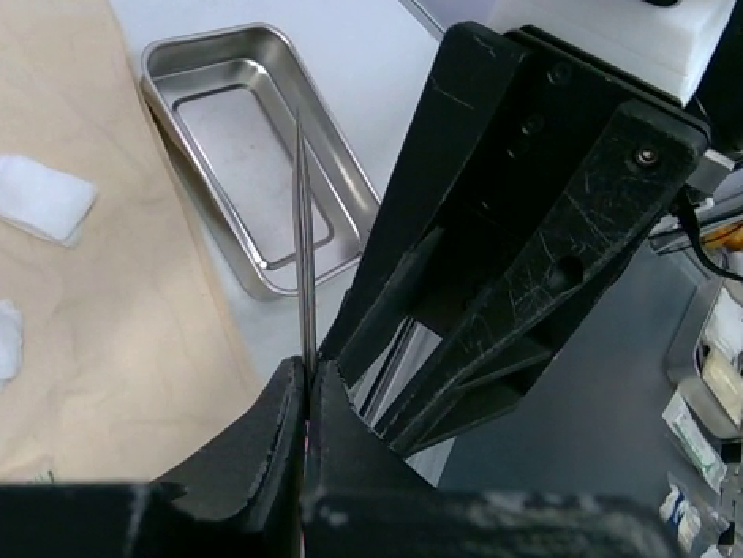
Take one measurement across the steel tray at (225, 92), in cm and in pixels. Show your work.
True span ~ 24.1 cm
Edges: (193, 36), (330, 276)
Span in the image = sqrt((330 - 193)**2 + (276 - 36)**2) = 276 px
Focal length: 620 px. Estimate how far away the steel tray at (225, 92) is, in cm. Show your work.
Distance = focal length * true span / span in the image = 620 * 24.1 / 276 = 54.1 cm
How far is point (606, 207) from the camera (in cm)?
15.3
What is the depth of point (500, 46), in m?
0.16
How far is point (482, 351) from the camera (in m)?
0.16
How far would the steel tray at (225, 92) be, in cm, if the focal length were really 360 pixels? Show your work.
Distance = focal length * true span / span in the image = 360 * 24.1 / 276 = 31.4 cm
